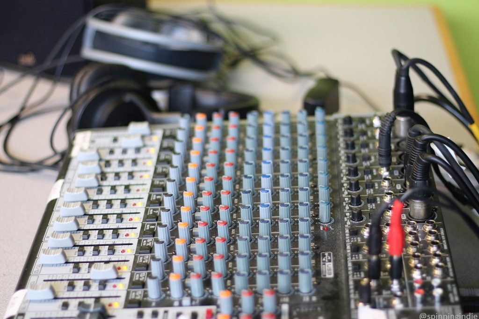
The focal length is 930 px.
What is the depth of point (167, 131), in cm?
90.4
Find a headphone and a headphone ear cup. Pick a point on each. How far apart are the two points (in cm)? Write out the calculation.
Headphone: pixel (137, 100), depth ≈ 95.9 cm
Headphone ear cup: pixel (112, 106), depth ≈ 94.8 cm
Difference across the image ≈ 2.6 cm
Depth difference = 95.9 - 94.8 = 1.1 cm
Total distance = sqrt(difference across the image^2 + depth difference^2) = sqrt(2.6^2 + 1.1^2) = 2.8 cm
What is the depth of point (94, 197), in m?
0.812
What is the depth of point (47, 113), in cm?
107.5
